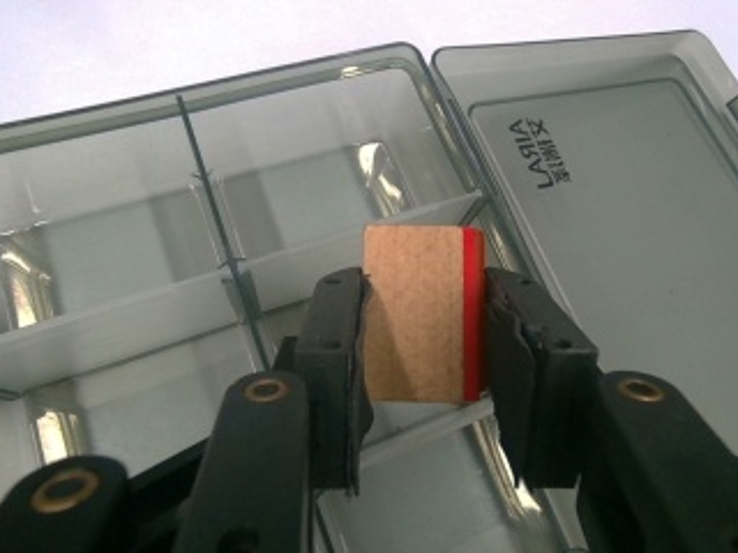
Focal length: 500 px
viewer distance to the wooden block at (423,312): 3.4in.
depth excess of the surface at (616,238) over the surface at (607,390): 3.9in.
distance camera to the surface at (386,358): 3.4in.
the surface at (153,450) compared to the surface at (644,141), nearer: The surface at (153,450).
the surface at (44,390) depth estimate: 5.3in.
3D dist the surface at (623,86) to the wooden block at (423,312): 6.0in.
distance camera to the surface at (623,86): 7.3in.
